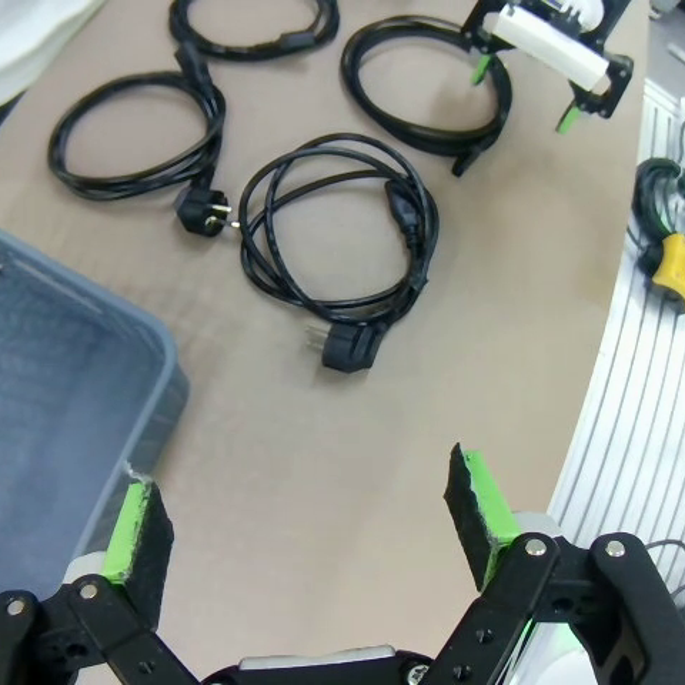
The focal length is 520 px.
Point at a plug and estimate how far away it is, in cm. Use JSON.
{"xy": [203, 207], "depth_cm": 37.5}
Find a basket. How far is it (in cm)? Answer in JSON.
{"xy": [19, 388], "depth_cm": 36.5}
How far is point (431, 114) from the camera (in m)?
0.44
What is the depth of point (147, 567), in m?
0.11
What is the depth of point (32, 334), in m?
0.37
